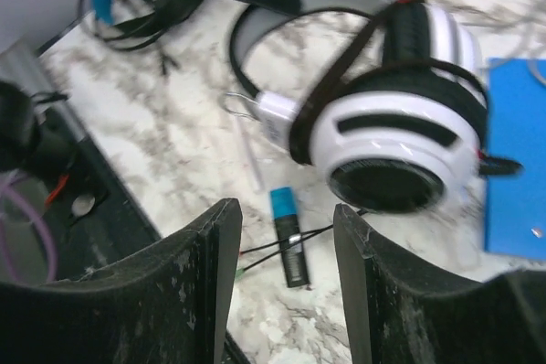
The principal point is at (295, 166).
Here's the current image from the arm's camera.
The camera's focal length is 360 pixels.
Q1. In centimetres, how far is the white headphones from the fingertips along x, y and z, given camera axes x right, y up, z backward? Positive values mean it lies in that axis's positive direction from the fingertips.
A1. (5.6, 3.4, -3.0)

